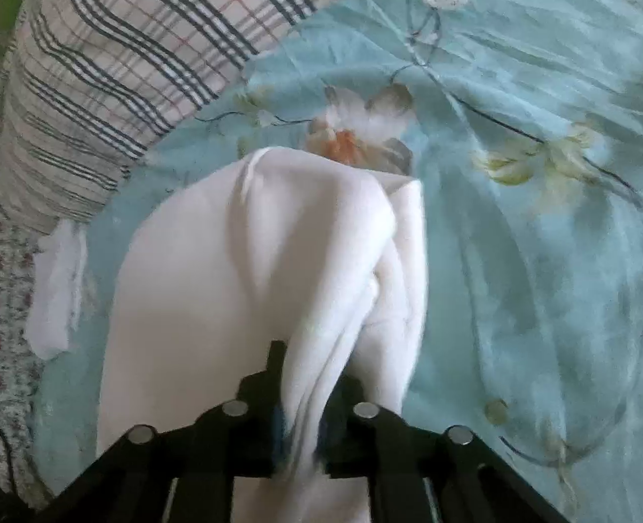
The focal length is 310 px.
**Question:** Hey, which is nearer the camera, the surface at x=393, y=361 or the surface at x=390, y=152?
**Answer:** The surface at x=393, y=361.

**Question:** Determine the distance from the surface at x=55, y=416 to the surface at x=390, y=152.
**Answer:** 0.849 metres.

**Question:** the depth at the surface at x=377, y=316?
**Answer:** 0.102 metres.

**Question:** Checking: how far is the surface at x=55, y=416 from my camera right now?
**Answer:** 0.454 metres.

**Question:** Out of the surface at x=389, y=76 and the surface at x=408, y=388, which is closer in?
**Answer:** The surface at x=408, y=388.

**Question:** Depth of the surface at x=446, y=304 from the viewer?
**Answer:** 0.115 metres.

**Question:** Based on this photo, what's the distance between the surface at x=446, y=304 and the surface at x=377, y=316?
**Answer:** 0.034 metres.

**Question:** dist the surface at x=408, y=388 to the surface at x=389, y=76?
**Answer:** 0.180 metres.

